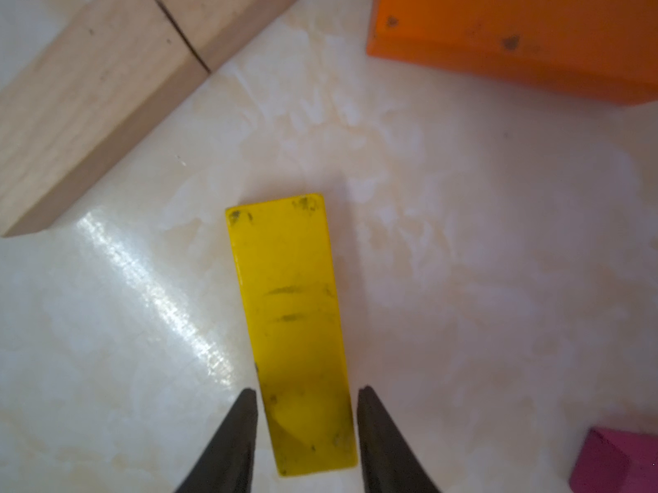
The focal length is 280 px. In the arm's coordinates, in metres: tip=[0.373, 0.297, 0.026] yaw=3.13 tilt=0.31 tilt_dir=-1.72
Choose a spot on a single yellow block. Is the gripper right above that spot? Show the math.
Single yellow block: pixel (287, 297)
Spot straight below the gripper: (304, 404)
Offset right in the picture ≈ -0.005 m
Offset up in the picture ≈ 0.038 m
Picture right, in the arm's axes = (cos(yaw), sin(yaw)) = (cos(3.13), sin(3.13)) = (-1.000, 0.012)
Picture up, in the arm's axes = (-sin(yaw), cos(yaw)) = (-0.012, -1.000)
Move = offset right × picture right + offset up × picture up = -0.005 × (-1.000, 0.012) + 0.038 × (-0.012, -1.000) = (0.005, -0.038) m
New position = tip + move = (0.373, 0.297) + (0.005, -0.038) = (0.378, 0.259) m
Distance to move = √(0.005² + (-0.038)²) = 0.038 m
Lined up (within 0.02 m)? 0.038 ≥ 0.02, so no
